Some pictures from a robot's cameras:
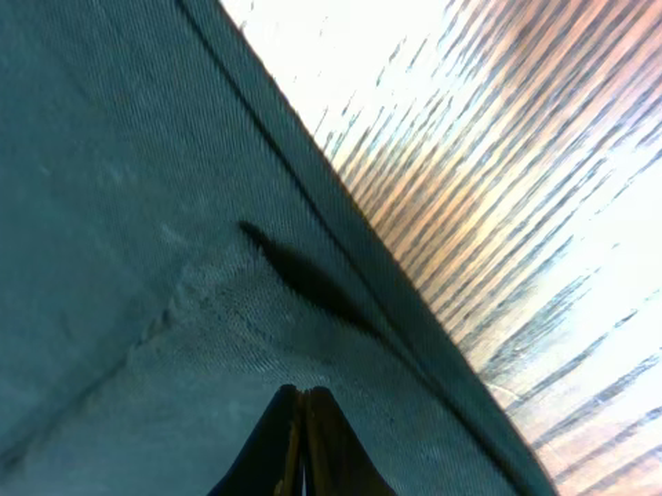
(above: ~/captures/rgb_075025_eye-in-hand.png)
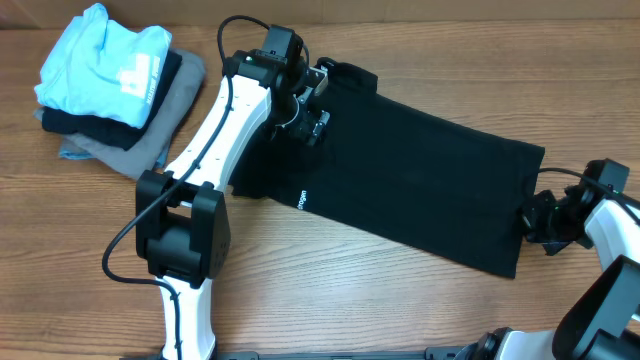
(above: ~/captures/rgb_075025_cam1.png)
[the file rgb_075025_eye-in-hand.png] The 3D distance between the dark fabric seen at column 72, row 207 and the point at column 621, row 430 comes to 154 mm.
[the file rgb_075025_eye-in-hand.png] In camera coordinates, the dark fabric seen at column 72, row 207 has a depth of 123 mm.
